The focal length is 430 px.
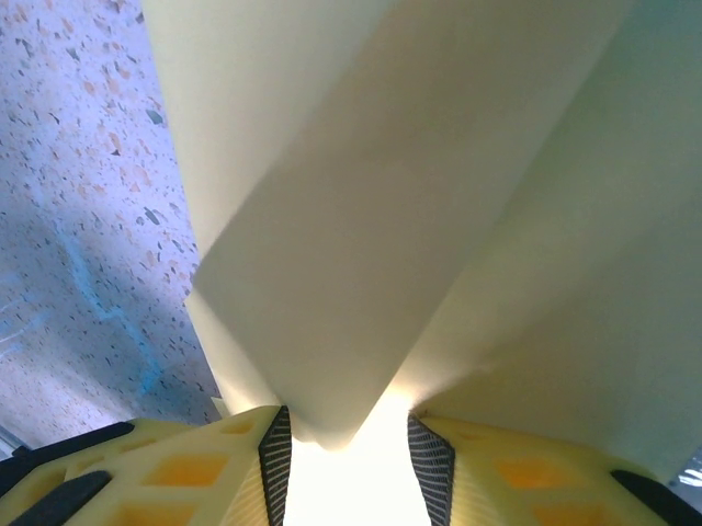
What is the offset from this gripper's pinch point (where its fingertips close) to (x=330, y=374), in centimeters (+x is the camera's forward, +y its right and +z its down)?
(0.3, -0.6, -1.1)

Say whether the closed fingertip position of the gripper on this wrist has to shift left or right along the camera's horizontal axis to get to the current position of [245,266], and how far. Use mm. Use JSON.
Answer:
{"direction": "left", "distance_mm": 25}

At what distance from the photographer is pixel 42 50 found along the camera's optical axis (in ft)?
0.305

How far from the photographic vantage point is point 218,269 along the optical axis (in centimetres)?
9.9

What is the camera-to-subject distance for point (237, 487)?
0.197 ft

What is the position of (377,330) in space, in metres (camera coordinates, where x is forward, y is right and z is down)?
(0.082, 0.005, 0.012)

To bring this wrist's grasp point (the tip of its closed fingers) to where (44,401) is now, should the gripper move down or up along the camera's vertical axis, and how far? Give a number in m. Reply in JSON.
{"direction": "down", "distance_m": 0.051}

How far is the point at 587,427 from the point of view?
6.8 centimetres

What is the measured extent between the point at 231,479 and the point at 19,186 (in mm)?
126

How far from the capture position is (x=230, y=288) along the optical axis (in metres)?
0.100

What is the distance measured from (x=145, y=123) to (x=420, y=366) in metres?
0.073

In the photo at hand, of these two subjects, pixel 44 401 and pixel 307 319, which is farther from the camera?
pixel 44 401

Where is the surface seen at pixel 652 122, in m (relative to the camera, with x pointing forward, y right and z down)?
(0.045, 0.032, -0.015)

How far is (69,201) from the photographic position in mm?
121

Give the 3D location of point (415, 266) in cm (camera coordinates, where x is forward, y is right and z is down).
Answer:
(7.0, 1.0, 0.0)

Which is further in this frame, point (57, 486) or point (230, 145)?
point (57, 486)

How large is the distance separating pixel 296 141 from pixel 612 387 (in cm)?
6.1

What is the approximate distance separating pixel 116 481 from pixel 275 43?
0.224ft

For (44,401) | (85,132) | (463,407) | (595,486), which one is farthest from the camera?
(44,401)

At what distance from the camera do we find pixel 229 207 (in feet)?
0.284

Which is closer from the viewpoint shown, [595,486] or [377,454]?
[595,486]

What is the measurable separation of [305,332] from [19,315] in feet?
0.608

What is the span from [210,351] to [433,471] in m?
0.070

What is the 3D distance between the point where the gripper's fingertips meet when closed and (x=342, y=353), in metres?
0.017

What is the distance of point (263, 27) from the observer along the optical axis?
6.3cm

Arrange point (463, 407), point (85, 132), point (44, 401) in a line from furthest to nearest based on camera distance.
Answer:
point (44, 401) → point (85, 132) → point (463, 407)

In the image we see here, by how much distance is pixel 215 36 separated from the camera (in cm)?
6.8
